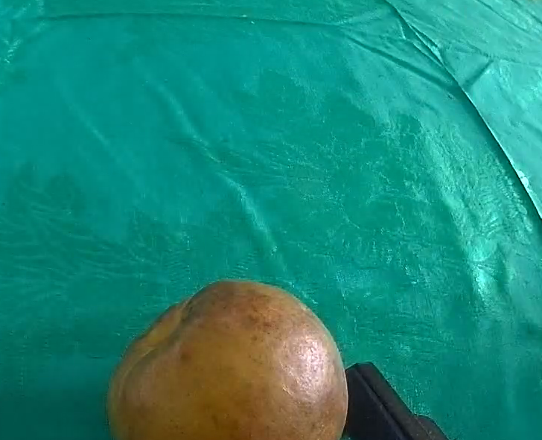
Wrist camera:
Operator: Work out which of the spot at (18, 61) and the spot at (482, 352) is closer to the camera. Format: JSON
Robot: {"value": "spot at (482, 352)"}
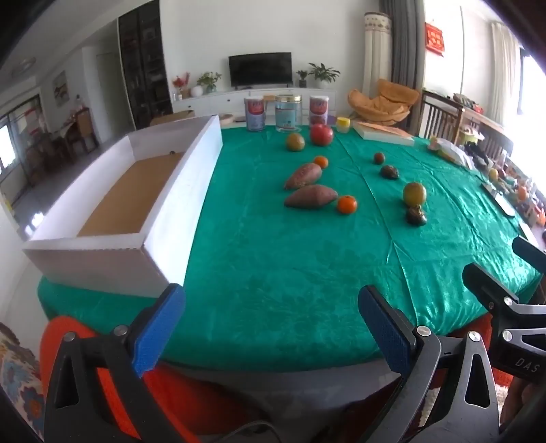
Operator: Work out which of the spot at (311, 333) and the spot at (223, 69) is closer to the camera. Format: JSON
Robot: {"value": "spot at (311, 333)"}
